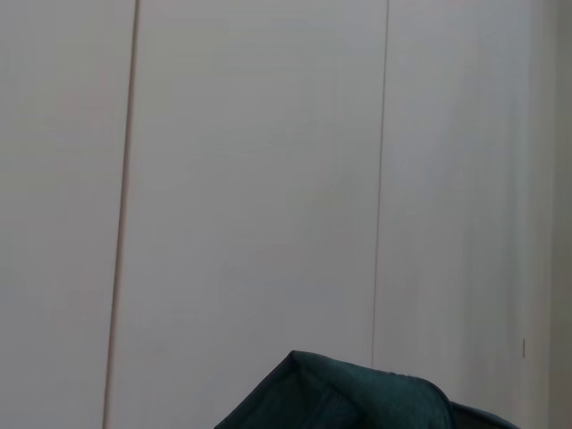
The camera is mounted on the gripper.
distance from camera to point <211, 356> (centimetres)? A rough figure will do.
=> 43 centimetres
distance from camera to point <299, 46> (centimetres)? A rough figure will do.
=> 53 centimetres
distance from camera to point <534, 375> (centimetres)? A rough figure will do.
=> 135 centimetres
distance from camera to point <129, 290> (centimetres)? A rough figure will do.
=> 37 centimetres
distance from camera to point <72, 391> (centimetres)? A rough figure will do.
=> 33 centimetres
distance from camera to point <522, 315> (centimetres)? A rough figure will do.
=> 125 centimetres
